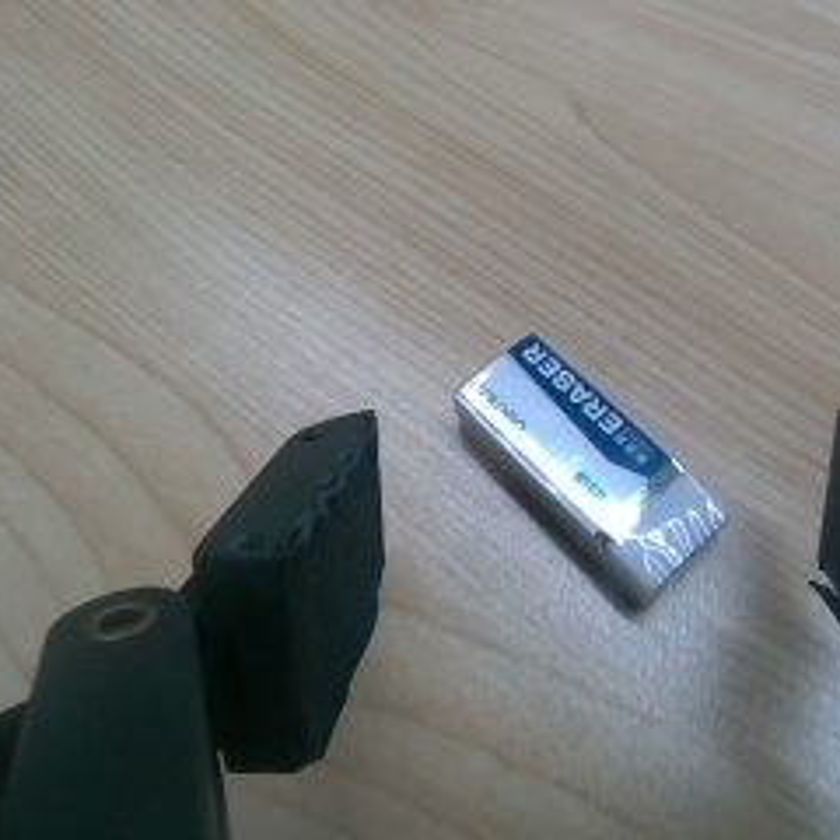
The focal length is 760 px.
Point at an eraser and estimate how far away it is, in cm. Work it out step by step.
Location: (589, 463)
Edges: (487, 364), (685, 562)
Span in the image = sqrt((685 - 487)^2 + (562 - 364)^2) = 280 px
True span: about 4.3 cm
Depth = focal length * true span / span in the image = 760 * 4.3 / 280 = 11.7 cm
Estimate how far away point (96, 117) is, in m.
0.16
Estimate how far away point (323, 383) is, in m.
0.13
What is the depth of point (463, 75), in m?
0.17
